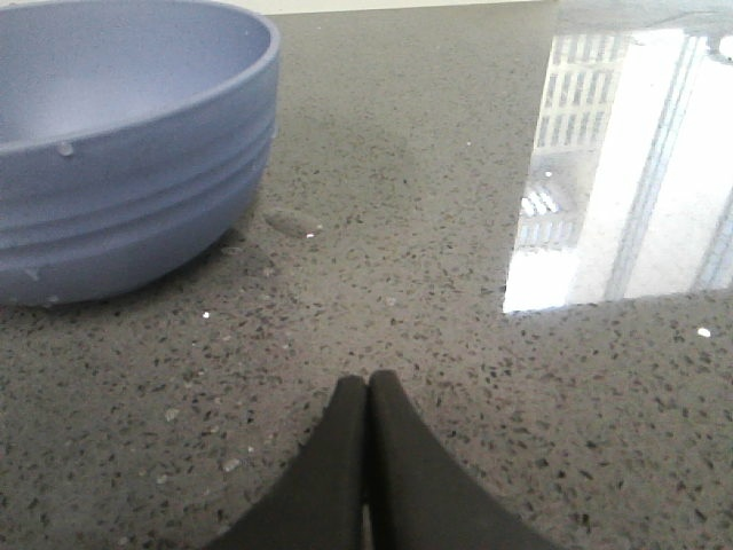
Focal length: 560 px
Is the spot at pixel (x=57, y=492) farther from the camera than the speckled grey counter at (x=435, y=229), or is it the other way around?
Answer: the speckled grey counter at (x=435, y=229)
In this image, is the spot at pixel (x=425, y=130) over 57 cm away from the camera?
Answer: no
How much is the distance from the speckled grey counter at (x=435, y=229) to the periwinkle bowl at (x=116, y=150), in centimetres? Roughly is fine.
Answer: around 14 cm
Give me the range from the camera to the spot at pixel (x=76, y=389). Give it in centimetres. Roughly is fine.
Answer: around 16 cm
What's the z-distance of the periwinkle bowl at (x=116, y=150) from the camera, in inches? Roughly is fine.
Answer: around 5 in
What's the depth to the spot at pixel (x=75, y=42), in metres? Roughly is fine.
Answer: around 0.23 m
